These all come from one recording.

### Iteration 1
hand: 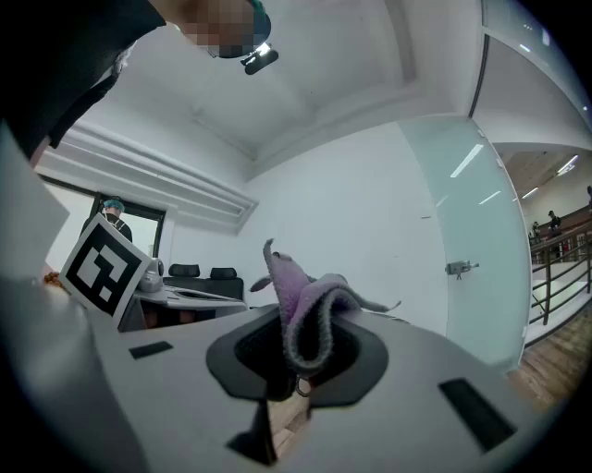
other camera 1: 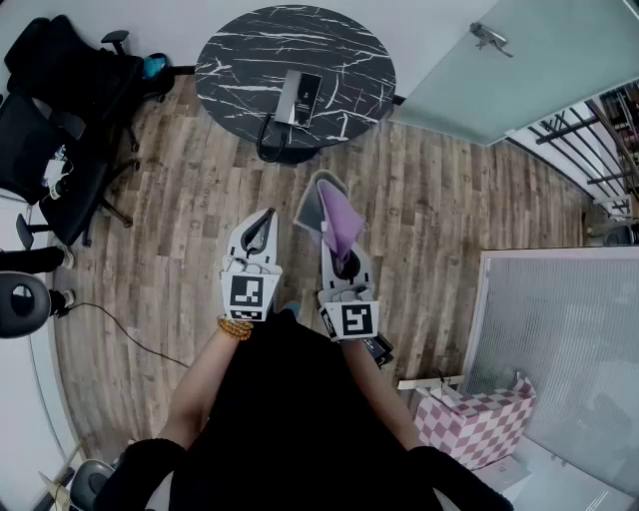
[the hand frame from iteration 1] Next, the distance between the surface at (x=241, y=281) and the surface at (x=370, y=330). 2.00 m
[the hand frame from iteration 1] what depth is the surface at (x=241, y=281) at 1.79 m

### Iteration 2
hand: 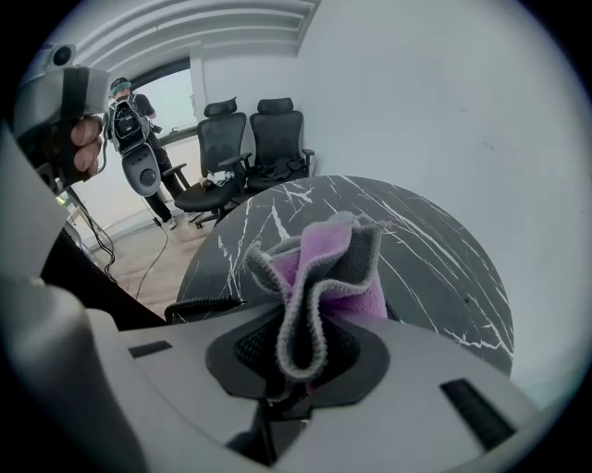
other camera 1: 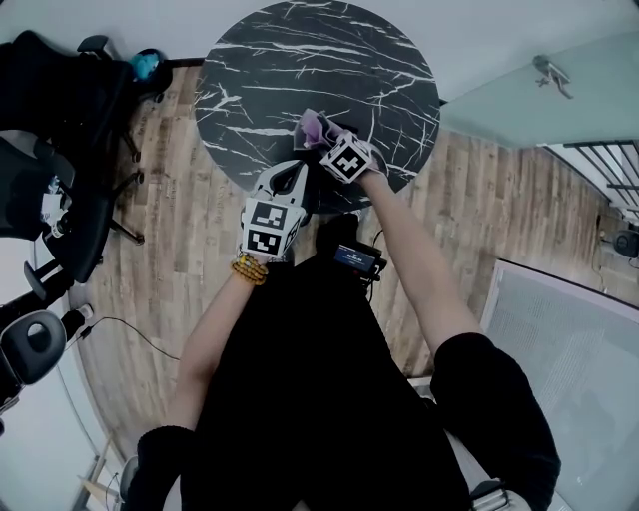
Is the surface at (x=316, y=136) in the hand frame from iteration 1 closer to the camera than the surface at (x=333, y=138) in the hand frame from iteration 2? no
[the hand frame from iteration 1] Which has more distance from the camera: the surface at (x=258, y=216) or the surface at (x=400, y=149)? the surface at (x=258, y=216)

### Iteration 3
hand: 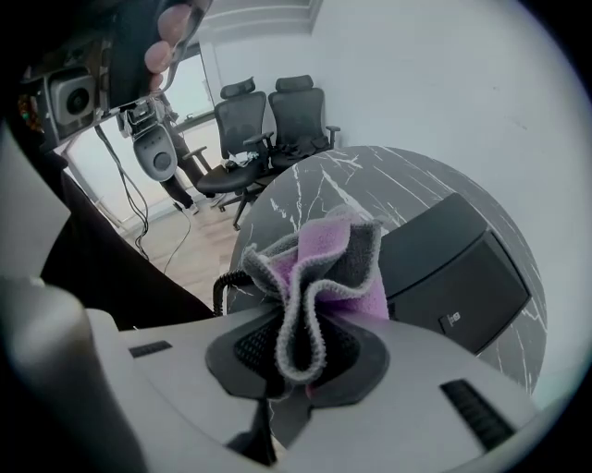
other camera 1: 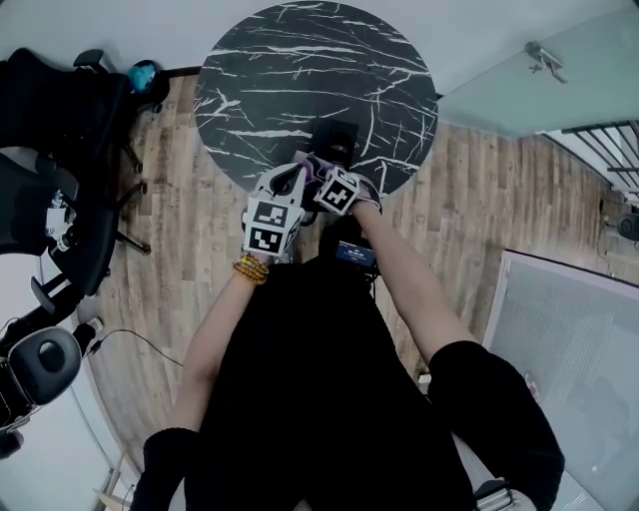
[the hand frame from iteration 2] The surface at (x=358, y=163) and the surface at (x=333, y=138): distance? 0.33 m
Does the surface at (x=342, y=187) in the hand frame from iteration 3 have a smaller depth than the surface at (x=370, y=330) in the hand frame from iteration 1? no
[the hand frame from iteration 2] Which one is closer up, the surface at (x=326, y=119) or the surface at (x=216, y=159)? the surface at (x=326, y=119)
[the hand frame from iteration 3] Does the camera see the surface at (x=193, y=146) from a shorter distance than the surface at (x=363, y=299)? no
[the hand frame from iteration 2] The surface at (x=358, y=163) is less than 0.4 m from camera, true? no
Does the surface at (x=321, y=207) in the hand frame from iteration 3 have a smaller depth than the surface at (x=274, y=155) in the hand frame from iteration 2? yes
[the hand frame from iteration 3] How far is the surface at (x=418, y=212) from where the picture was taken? 0.21 m
